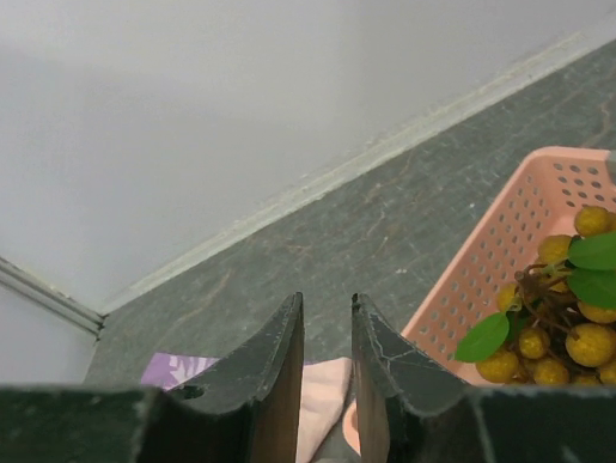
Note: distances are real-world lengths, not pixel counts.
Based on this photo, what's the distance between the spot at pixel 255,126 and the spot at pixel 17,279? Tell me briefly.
Estimated: 56.6 centimeters.
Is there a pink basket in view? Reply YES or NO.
YES
